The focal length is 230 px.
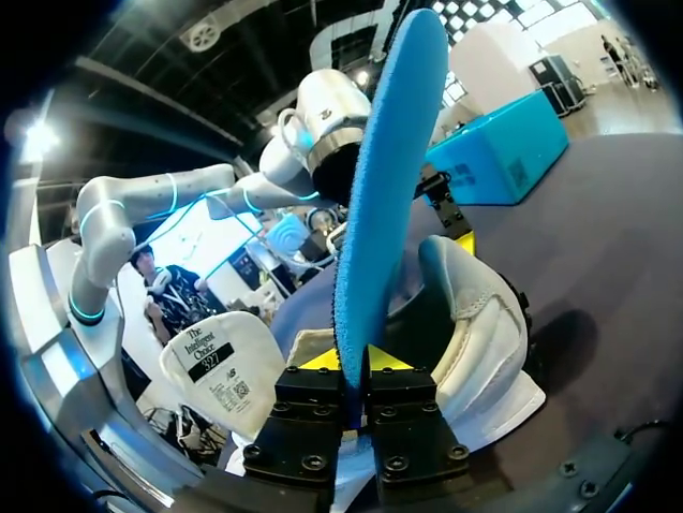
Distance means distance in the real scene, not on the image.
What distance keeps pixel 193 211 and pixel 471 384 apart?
2.084 m

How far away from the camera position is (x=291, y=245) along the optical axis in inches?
120.27

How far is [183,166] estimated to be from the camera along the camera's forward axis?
4527 millimetres

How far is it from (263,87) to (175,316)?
5.732 m

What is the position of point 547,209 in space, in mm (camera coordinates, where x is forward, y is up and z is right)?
(211, 69, 283)

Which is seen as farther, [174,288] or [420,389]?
[174,288]

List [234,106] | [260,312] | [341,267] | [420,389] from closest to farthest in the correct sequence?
[420,389], [341,267], [260,312], [234,106]

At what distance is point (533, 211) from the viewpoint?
0.772 ft

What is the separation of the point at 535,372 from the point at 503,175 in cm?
30.7

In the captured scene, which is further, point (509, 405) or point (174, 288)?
point (174, 288)

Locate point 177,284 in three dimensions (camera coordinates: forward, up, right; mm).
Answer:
(1310, -192, -1191)

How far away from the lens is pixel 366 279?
0.093 m

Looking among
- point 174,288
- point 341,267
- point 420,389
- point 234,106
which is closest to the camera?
point 420,389

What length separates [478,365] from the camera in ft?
0.250

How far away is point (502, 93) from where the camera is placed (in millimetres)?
3061

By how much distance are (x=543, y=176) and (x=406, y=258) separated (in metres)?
0.328

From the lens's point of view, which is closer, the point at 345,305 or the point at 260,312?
the point at 345,305

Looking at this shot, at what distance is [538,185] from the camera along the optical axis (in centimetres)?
26.8

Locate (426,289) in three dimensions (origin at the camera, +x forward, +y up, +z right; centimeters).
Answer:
(12.4, -1.9, 4.9)

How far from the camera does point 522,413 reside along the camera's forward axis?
7.4cm

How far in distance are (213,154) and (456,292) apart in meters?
6.529

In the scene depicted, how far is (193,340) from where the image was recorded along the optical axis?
10.8 centimetres

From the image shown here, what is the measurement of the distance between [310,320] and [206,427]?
1877 mm
